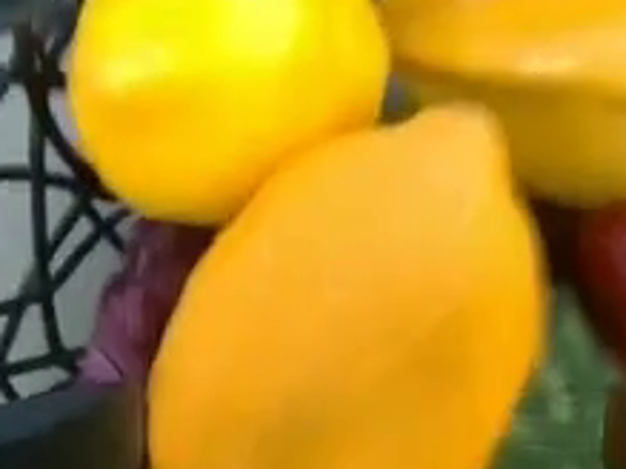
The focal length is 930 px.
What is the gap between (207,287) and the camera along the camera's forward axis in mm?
133

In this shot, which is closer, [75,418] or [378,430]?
[75,418]

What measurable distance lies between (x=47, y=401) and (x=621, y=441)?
0.209ft

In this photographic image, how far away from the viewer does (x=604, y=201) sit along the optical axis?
17.3 centimetres

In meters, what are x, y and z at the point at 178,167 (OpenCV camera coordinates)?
(-0.021, -0.010, 0.142)

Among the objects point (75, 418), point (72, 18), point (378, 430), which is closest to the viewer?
point (75, 418)

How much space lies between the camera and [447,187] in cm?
12.8

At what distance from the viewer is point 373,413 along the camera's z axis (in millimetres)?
125

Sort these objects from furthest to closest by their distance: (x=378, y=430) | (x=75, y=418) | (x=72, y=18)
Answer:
(x=72, y=18), (x=378, y=430), (x=75, y=418)

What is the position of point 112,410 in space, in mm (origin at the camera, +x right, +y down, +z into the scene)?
(-21, 18, 95)

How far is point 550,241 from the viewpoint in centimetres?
17.7

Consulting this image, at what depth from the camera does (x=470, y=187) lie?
0.13 m

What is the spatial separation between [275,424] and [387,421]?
1.5 cm

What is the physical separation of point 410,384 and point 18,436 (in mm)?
62

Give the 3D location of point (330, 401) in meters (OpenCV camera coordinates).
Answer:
(0.002, 0.023, 0.124)

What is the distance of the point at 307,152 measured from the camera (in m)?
0.14

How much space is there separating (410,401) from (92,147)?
2.52 inches

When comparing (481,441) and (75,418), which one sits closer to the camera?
(75,418)

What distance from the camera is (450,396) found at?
0.13 meters

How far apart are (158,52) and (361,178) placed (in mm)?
36

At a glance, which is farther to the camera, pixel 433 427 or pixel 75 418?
pixel 433 427

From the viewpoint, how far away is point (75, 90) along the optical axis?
0.14 m

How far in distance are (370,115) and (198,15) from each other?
1.31 inches
